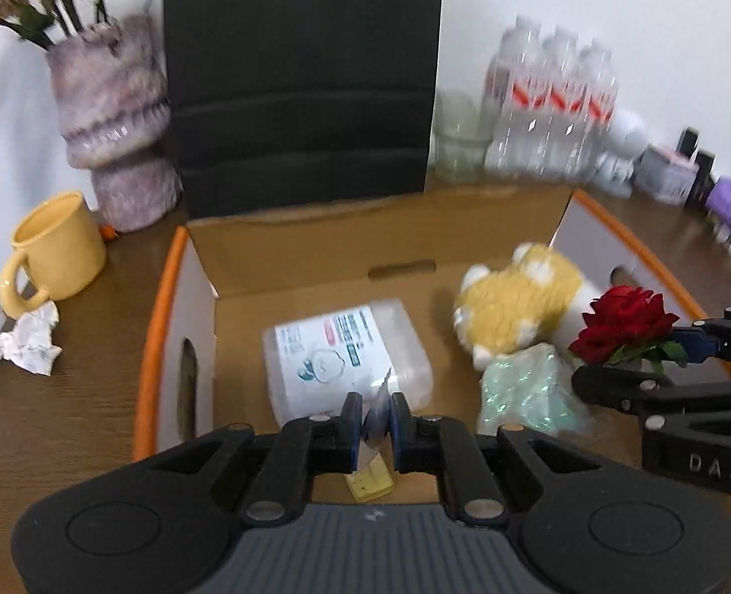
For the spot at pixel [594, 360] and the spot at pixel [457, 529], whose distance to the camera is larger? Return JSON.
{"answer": "spot at pixel [594, 360]"}

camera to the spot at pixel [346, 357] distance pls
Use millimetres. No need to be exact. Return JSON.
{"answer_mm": 195}

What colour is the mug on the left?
Yellow

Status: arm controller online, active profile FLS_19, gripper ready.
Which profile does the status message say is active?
The active profile is FLS_19.

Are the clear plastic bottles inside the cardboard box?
No, they're behind it.

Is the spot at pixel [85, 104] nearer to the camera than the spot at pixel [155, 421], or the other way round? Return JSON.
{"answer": "spot at pixel [155, 421]"}

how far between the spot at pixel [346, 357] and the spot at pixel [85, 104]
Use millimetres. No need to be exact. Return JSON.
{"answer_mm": 345}

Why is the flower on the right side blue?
The flower on the right isn't blue; it is red.

